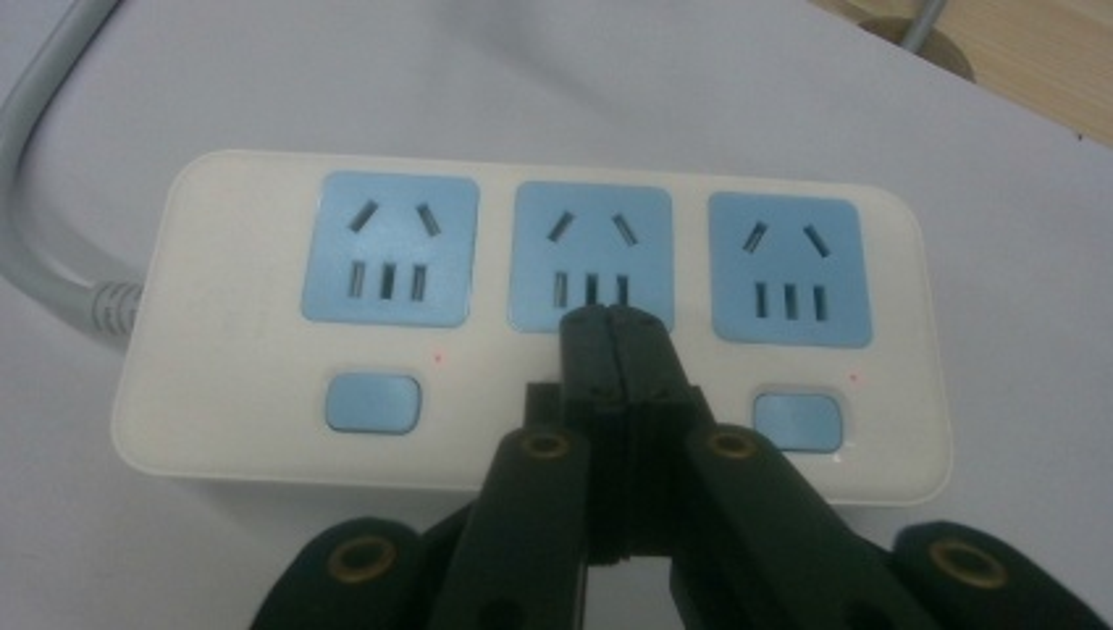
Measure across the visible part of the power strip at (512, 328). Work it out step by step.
Real span ≈ 16.3 cm
Endpoints: (143, 310), (935, 350)
Apparent span = sqrt((935 - 143)^2 + (350 - 310)^2) = 793 px
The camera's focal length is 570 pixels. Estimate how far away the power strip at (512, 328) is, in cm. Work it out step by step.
Depth = focal length * real span / apparent span = 570 * 16.3 / 793 = 11.7 cm
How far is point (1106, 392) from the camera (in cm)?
14.8
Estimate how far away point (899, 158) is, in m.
0.17
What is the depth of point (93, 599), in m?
0.12
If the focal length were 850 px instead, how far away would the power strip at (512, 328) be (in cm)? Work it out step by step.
Depth = focal length * real span / apparent span = 850 * 16.3 / 793 = 17.5 cm
